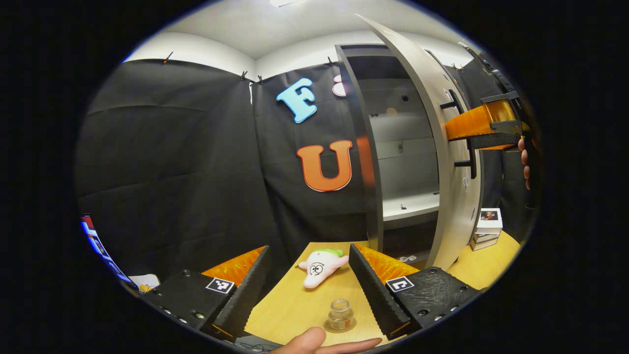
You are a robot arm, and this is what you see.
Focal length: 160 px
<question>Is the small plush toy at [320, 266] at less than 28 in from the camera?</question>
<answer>Yes.</answer>
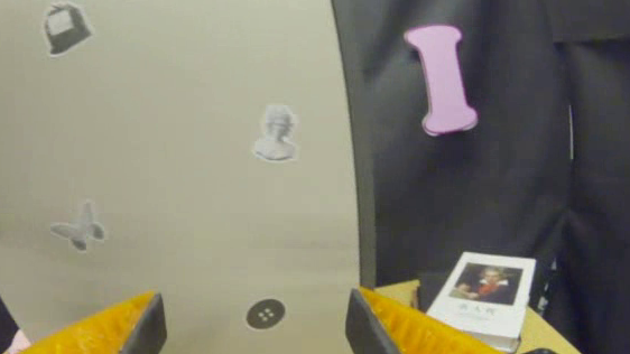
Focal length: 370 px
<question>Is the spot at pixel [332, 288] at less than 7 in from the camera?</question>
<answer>No.</answer>
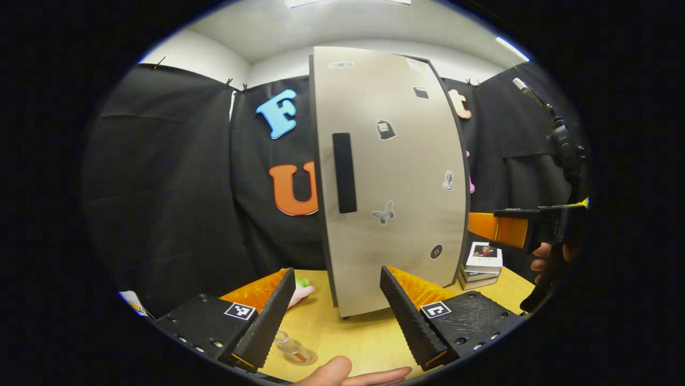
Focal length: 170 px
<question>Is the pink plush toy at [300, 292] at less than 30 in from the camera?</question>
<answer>Yes.</answer>
